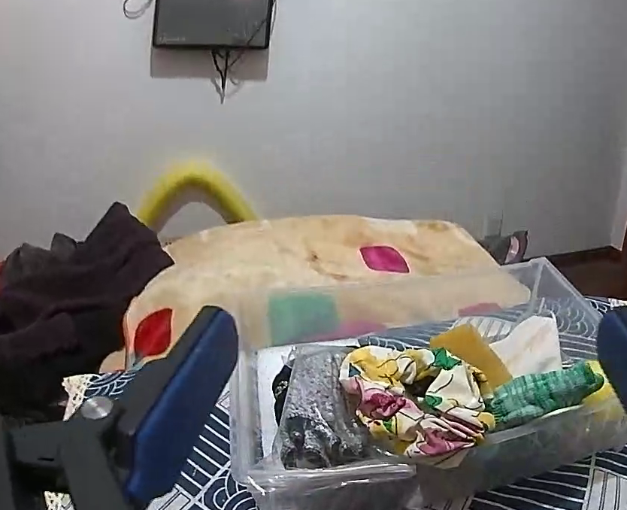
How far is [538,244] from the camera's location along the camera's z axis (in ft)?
6.80

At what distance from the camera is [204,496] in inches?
10.48

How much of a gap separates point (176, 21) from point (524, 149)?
1.51 meters

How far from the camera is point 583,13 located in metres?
1.62

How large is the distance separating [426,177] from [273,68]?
74.2 centimetres

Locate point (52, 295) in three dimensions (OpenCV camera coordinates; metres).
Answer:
(-0.504, 0.093, 0.783)

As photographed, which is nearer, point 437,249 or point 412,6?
point 437,249

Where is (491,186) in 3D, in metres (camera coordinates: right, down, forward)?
(0.761, -0.290, 1.868)

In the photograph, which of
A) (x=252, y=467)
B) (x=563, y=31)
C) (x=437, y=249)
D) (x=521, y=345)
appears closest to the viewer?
(x=252, y=467)

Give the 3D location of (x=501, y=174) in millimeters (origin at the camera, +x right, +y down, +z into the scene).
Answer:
(804, -338, 1855)

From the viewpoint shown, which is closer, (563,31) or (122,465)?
(122,465)

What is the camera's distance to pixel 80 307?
744 millimetres

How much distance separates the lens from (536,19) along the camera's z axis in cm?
159.4

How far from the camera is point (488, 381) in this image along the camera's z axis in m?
0.26

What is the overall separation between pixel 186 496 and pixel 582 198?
229.6 centimetres

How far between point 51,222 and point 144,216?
383 mm

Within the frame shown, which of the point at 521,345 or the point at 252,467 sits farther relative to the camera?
the point at 521,345

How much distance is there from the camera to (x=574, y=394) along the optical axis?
216mm

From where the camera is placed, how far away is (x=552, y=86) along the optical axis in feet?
5.69

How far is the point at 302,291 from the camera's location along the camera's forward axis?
0.34m

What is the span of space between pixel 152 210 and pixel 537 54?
1680 mm

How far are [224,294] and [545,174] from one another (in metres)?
1.76

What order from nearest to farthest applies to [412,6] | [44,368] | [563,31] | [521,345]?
1. [521,345]
2. [44,368]
3. [412,6]
4. [563,31]
